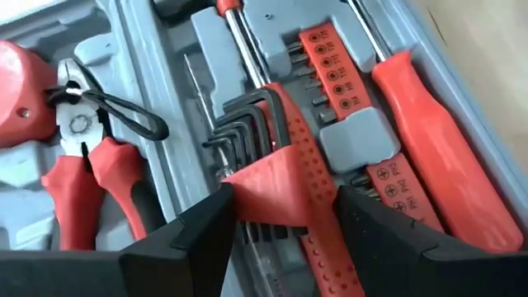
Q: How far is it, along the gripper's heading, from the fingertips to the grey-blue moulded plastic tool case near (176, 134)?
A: approximately 1.8 cm
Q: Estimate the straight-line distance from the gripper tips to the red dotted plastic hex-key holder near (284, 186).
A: approximately 1.6 cm
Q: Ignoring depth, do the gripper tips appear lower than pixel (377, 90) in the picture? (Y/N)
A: Y
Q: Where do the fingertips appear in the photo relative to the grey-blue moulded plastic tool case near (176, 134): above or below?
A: below
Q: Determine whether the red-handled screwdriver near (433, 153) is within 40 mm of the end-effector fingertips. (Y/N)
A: N
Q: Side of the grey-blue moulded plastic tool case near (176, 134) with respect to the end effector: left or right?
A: left
